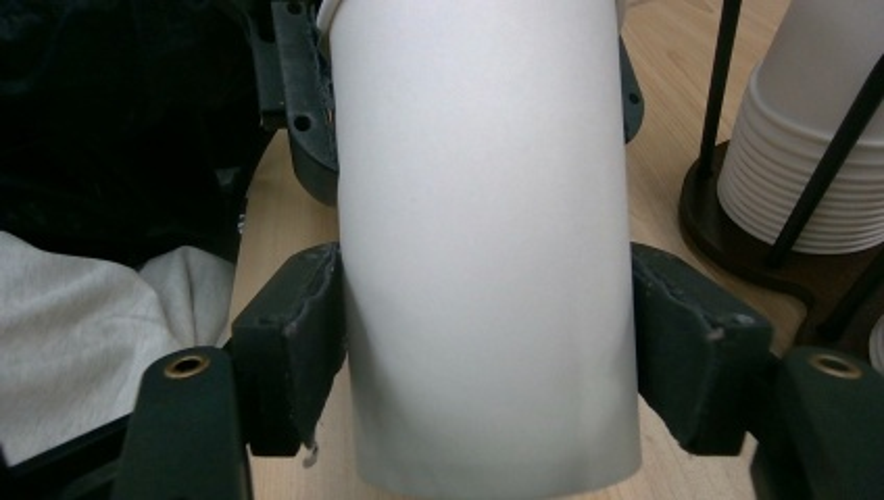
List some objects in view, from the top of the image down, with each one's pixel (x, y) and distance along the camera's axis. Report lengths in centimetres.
1. stacked white cups: [822, 53]; 15.6 cm
2. black wire cup holder: [843, 294]; 19.2 cm
3. light grey cloth: [78, 336]; 24.7 cm

